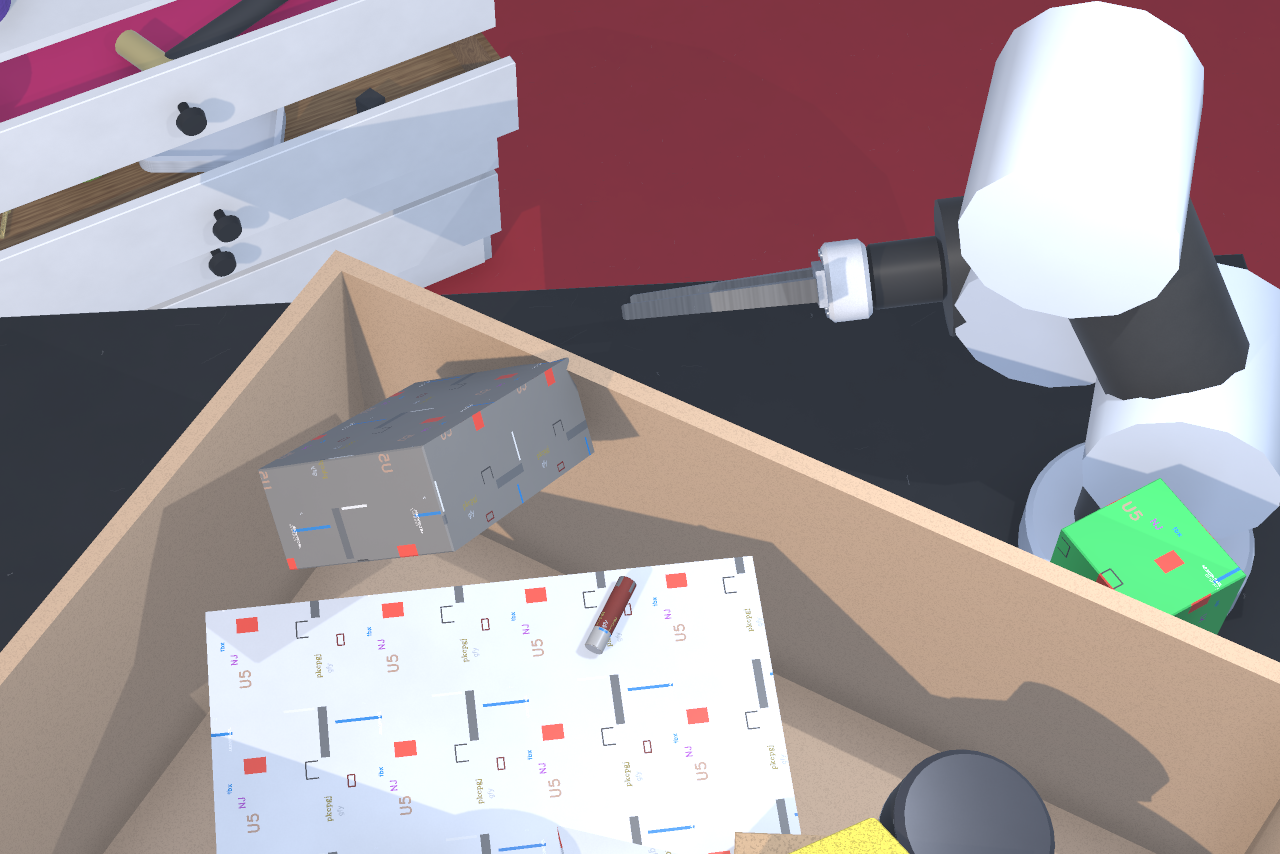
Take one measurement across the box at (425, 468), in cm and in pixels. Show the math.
Actual span ≈ 18.1 cm
Endpoints: (272, 513), (586, 423)
Span in pixels = √((586 - 272)² + (513 - 423)²) = 327 px
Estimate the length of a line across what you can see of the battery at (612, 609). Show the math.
Actual span ≈ 4.5 cm
Endpoints: (591, 651), (629, 578)
Span in pixels = √((629 - 591)² + (651 - 578)²) = 82 px
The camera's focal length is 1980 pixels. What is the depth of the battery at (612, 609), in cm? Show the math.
Distance = focal length × actual span / span in pixels = 1980 × 4.5 / 82 = 108.7 cm
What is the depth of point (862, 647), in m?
1.14
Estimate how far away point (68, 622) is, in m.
1.00
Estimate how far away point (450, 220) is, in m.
2.13
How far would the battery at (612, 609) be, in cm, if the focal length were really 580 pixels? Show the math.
Distance = focal length × actual span / span in pixels = 580 × 4.5 / 82 = 31.8 cm
